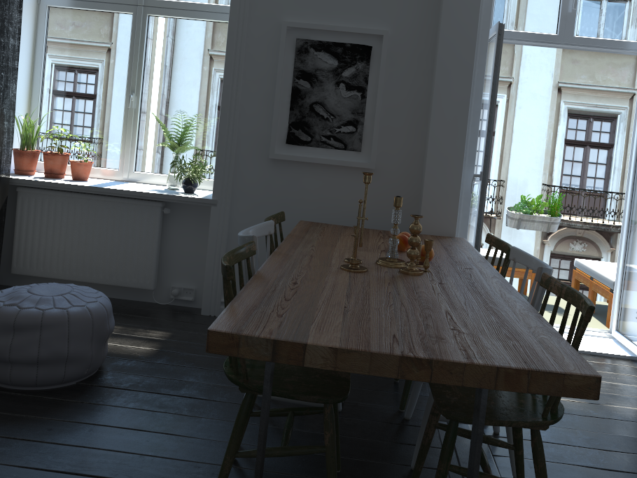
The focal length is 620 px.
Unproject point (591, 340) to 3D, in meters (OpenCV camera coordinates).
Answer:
(1.91, 0.70, 4.39)

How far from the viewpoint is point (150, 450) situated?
247cm

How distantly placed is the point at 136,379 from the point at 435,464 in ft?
4.76

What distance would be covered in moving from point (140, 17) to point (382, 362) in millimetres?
3664

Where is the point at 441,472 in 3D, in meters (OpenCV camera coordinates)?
(0.39, 0.73, 2.05)

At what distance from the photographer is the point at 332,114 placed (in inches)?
154

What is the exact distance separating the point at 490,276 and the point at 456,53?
1.56m

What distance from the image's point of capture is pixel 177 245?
14.0ft

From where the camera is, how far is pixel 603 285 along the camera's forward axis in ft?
16.2

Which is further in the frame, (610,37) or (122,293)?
(610,37)

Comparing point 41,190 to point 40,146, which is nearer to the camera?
point 41,190

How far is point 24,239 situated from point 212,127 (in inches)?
58.3

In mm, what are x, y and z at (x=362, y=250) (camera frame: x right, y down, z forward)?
(216, 53, 3064)

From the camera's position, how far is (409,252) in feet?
8.57

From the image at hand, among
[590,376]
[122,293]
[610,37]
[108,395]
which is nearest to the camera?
[590,376]

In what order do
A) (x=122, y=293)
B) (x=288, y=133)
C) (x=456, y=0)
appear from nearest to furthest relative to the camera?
(x=456, y=0)
(x=288, y=133)
(x=122, y=293)

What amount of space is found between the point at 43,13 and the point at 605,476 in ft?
14.8

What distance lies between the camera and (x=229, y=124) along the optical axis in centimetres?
396

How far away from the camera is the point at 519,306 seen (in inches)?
87.7

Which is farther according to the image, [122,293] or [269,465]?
[122,293]

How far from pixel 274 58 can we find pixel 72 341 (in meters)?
2.08

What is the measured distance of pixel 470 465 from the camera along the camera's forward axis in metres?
1.82

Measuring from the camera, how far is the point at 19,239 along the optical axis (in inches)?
167
